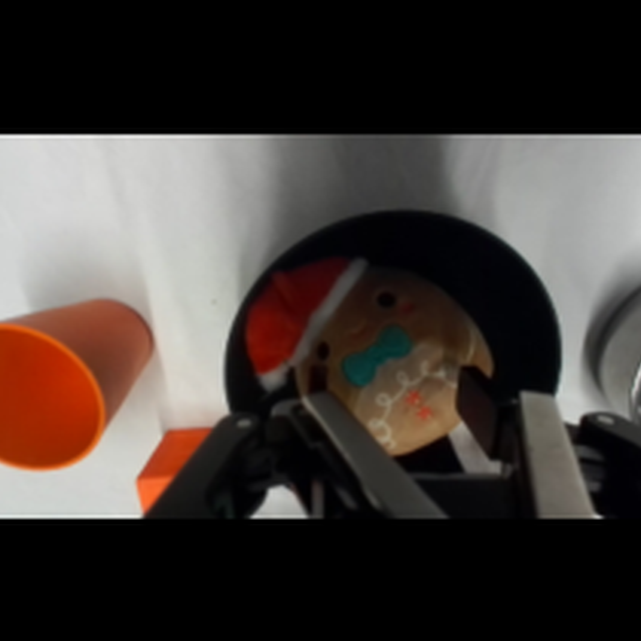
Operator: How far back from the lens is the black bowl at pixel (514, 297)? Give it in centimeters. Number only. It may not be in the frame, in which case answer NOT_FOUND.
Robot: 19
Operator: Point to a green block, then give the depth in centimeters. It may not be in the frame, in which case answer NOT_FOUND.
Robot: NOT_FOUND
